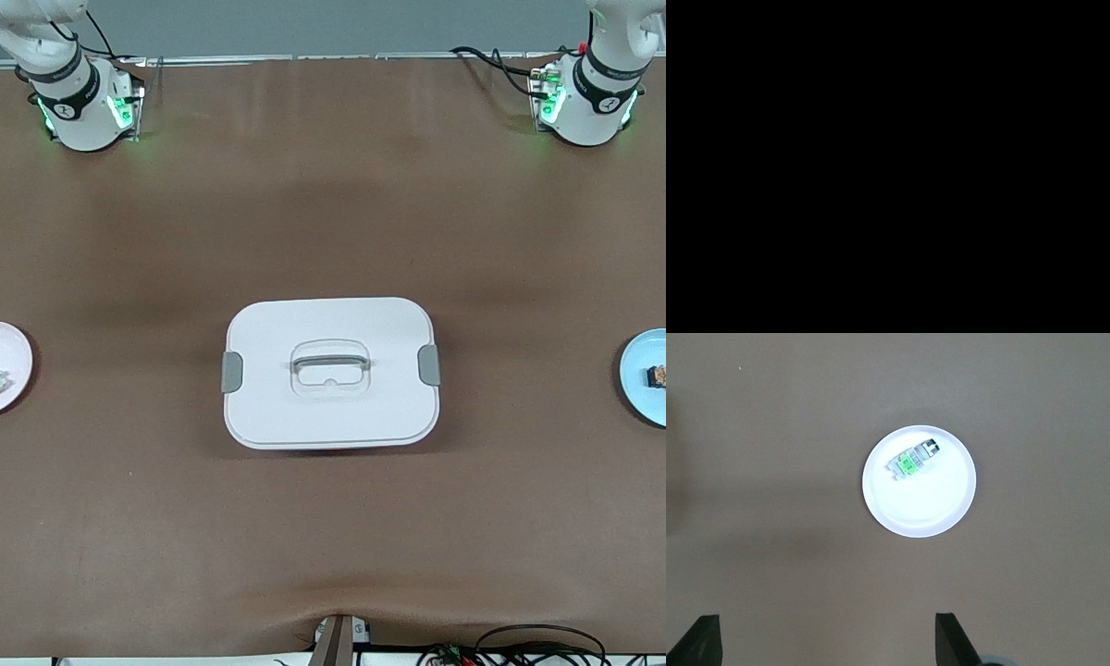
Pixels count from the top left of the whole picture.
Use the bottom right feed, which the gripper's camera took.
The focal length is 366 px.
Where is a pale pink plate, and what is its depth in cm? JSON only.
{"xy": [925, 505], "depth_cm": 61.1}
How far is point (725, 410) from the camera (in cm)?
60.2
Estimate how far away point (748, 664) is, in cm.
66.5
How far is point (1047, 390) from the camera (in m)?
0.582
